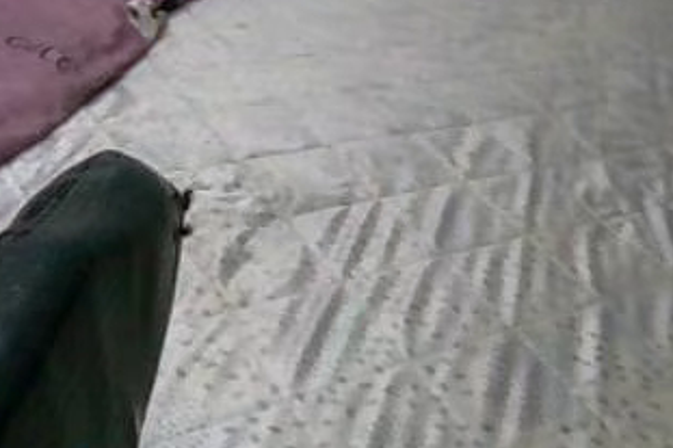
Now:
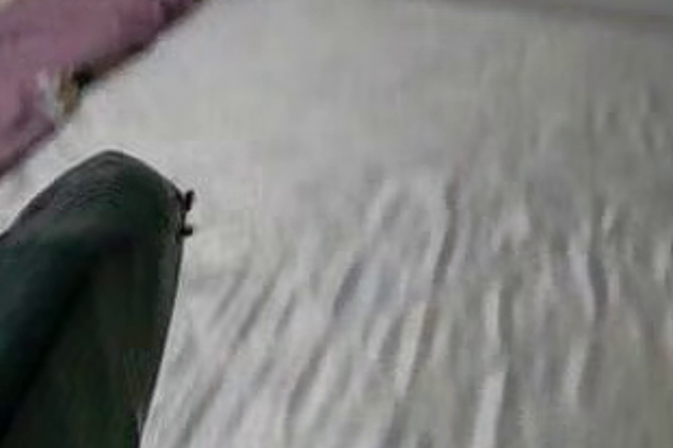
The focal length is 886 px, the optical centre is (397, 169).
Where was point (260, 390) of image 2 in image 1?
[379, 308]
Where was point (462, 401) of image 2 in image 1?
[563, 333]
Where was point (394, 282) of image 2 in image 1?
[489, 219]
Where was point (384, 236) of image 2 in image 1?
[474, 177]
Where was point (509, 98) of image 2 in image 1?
[577, 59]
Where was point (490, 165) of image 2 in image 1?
[565, 120]
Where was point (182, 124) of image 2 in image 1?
[270, 55]
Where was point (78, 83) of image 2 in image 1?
[166, 8]
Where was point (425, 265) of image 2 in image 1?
[515, 207]
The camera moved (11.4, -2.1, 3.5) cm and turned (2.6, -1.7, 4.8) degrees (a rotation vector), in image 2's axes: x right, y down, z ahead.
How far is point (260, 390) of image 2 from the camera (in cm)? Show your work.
In image 1: (379, 308)
Lens distortion: small
With the camera's turn undone = (379, 308) rotated by (-2.6, 1.7, -4.8) degrees = (419, 349)
Shift in x = 419 − 260 = 159 px
Pixels from centre = 419 − 397 = 22 px
Depth = (focal length × move right − pixels from centre × move ahead) ÷ shift = (886 × 11.4 − 22 × 3.5) ÷ 159 = (10100.4 − 77) ÷ 159 = 10023.4 ÷ 159 = 63.0 cm
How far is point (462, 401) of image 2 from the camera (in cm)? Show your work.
In image 1: (563, 333)
Lens distortion: small
With the camera's turn undone = (563, 333) rotated by (-2.6, 1.7, -4.8) degrees = (607, 360)
Shift in x = 607 − 462 = 145 px
Pixels from centre = 607 − 397 = 210 px
Depth = (focal length × move right − pixels from centre × move ahead) ÷ shift = (886 × 11.4 − 210 × 3.5) ÷ 145 = (10100.4 − 735) ÷ 145 = 9365.4 ÷ 145 = 64.6 cm
